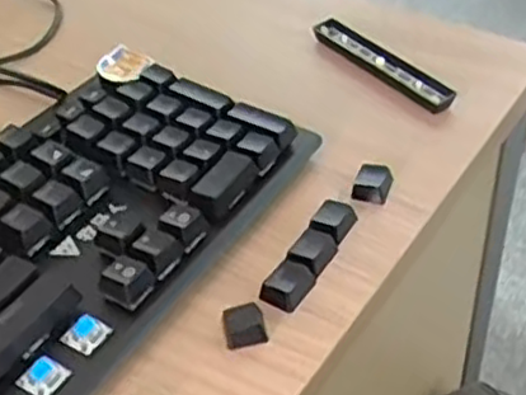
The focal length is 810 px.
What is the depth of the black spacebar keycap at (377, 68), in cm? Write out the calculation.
Opposite edges: (315, 24), (451, 106)
True span: about 10.1 cm
Span in the image = sqrt((451 - 315)^2 + (106 - 24)^2) = 159 px
Depth = focal length * true span / span in the image = 810 * 10.1 / 159 = 51.5 cm
